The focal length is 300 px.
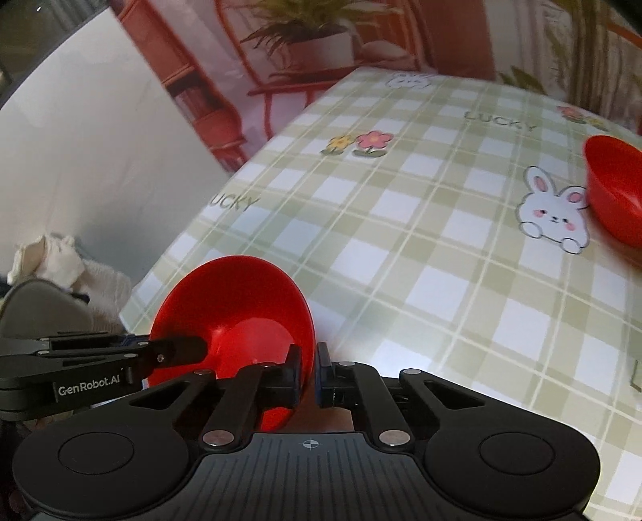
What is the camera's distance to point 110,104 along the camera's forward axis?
712 millimetres

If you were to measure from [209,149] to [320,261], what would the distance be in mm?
849

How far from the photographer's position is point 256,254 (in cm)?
27.2

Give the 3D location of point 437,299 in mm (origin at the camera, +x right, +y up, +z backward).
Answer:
(89, -14, -190)

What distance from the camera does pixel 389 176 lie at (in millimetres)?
269

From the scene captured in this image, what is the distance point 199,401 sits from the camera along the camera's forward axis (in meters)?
0.073

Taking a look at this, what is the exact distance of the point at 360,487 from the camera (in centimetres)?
4.2

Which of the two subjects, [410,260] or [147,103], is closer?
[410,260]

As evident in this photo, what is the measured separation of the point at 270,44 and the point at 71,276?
91.4 centimetres

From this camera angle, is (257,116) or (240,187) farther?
(257,116)

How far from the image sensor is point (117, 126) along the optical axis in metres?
0.776

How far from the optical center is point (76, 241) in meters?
0.934

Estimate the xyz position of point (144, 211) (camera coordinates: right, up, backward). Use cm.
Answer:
(-64.0, 27.1, -103.8)

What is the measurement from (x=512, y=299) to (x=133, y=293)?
372 mm

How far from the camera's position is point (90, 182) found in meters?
0.842

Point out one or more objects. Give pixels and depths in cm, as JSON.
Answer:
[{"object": "bowl", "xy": [237, 309], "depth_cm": 18.4}]

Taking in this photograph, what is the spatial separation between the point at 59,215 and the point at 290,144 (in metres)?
1.030
